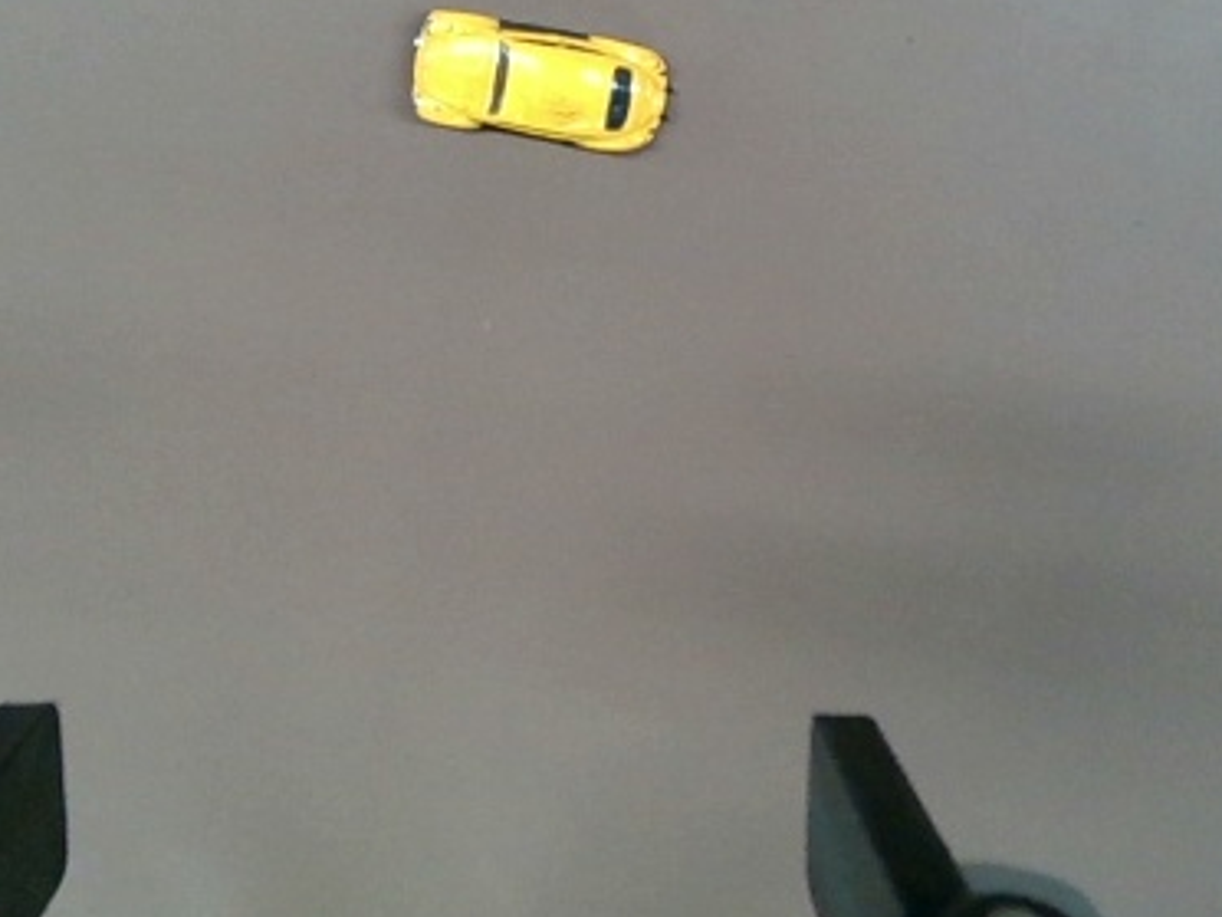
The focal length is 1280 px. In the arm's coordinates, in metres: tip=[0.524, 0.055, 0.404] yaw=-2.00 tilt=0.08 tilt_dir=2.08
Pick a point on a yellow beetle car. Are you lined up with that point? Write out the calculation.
Yellow beetle car: pixel (491, 73)
Spot straight below the gripper: (540, 247)
Gap right in the image ≈ -0.018 m
Gap up in the image ≈ 0.076 m
Image right, in the arm's axes = (cos(yaw), sin(yaw)) = (cos(-2.00), sin(-2.00)) = (-0.416, -0.909)
Image up, in the arm's axes = (-sin(yaw), cos(yaw)) = (0.909, -0.416)
Move = gap right × image right + gap up × image up = -0.018 × (-0.416, -0.909) + 0.076 × (0.909, -0.416) = (0.077, -0.015) m
New position = tip + move = (0.524, 0.055) + (0.077, -0.015) = (0.601, 0.040) m
Length of the move = √(0.077² + (-0.015)²) = 0.078 m
Lined up (within 0.02 m)? 0.078 ≥ 0.02, so no
